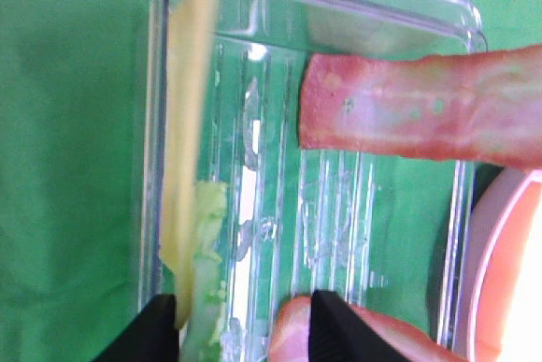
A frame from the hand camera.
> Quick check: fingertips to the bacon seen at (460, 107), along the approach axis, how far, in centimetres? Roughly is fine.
roughly 9 cm
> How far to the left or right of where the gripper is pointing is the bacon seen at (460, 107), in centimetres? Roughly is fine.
9 cm to the right
